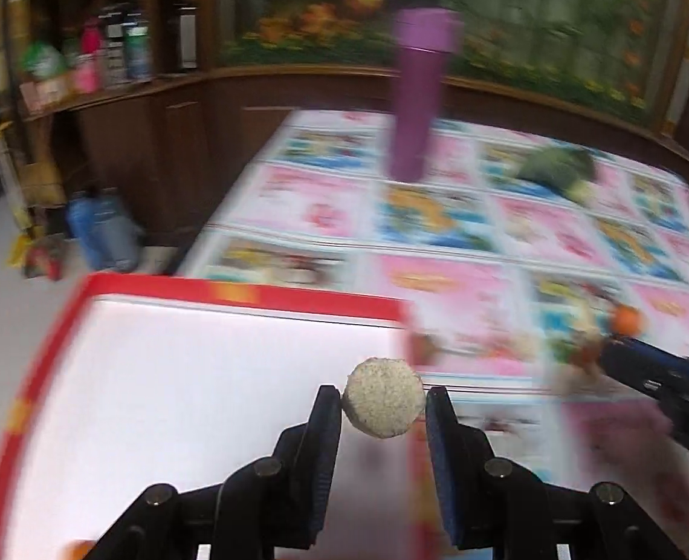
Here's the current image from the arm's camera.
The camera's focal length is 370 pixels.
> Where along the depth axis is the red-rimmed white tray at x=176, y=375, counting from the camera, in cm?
Close to 22.8 centimeters.
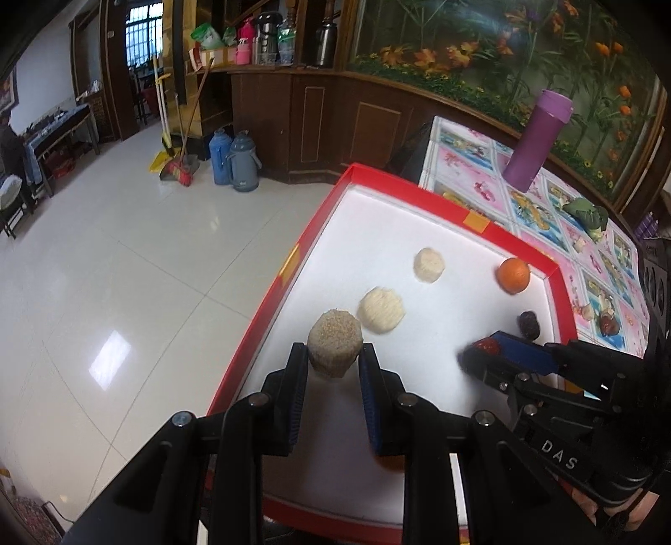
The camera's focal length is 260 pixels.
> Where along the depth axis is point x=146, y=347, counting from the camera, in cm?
Close to 85.0 centimeters.
